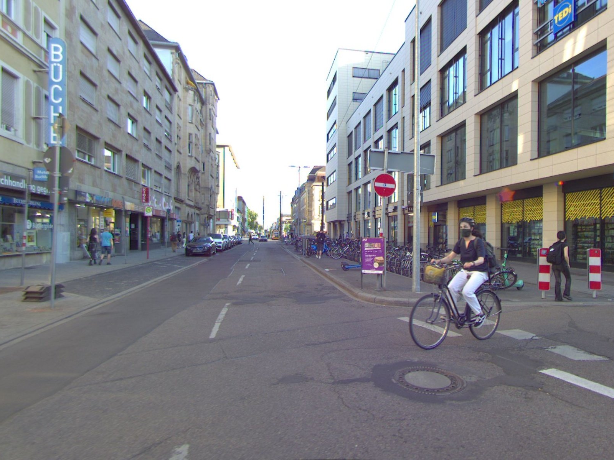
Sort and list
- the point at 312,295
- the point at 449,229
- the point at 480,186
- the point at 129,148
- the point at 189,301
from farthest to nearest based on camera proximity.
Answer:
1. the point at 129,148
2. the point at 449,229
3. the point at 480,186
4. the point at 312,295
5. the point at 189,301

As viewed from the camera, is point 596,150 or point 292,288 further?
point 596,150

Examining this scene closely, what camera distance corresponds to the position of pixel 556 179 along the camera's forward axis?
52.4 feet

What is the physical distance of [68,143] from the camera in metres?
20.2

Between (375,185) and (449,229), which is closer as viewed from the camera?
(375,185)

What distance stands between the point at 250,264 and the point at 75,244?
986cm

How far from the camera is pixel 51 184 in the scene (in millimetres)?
8354

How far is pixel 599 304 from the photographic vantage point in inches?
331

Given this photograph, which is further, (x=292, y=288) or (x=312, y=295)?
(x=292, y=288)

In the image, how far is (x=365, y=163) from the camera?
9.65 meters

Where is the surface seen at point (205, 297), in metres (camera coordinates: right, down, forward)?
(-2.51, 1.61, 9.61)

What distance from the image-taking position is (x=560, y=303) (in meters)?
8.55

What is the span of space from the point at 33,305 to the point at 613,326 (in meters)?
11.5

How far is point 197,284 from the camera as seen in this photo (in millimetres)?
12072

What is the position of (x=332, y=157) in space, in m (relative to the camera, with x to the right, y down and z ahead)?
(4.57, -12.00, 64.86)

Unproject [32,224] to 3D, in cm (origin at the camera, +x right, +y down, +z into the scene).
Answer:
(-1169, -21, 1700)

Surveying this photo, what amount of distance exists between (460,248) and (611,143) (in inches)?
430

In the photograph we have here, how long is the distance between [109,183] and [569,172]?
25659mm

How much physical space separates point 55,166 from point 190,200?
42.7 m

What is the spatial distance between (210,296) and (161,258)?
15.4m

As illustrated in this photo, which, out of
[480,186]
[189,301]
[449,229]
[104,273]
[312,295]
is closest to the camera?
[189,301]

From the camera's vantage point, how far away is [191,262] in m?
21.6

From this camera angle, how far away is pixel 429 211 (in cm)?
3056
